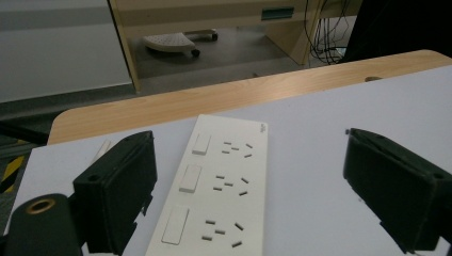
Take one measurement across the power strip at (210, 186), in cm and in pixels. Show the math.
True size ≈ 8.4 cm
Edges: (172, 185), (264, 189)
Size in pixels = √((264 - 172)² + (189 - 185)²) = 92 px
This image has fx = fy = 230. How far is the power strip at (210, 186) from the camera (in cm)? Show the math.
Distance = focal length × true size / size in pixels = 230 × 8.4 / 92 = 21.0 cm
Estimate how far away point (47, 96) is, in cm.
130.3
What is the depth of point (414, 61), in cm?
50.3
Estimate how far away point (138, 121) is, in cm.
34.1
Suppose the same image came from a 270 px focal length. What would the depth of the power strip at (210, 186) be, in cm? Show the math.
Distance = focal length × true size / size in pixels = 270 × 8.4 / 92 = 24.7 cm
